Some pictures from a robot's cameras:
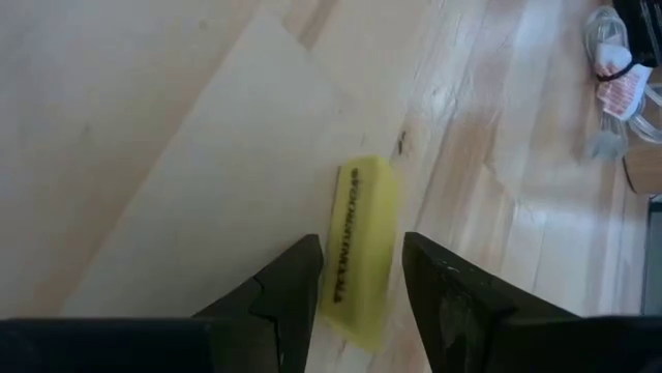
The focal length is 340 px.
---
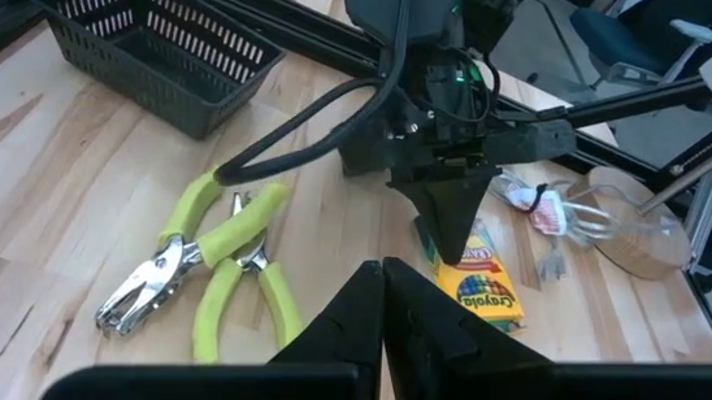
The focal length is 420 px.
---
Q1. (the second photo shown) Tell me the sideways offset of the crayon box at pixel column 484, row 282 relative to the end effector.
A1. right by 10.3 cm

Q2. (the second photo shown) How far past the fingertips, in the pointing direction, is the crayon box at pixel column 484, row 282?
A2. 20.7 cm

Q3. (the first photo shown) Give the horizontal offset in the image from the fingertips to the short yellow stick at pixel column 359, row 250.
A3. left by 0.2 cm

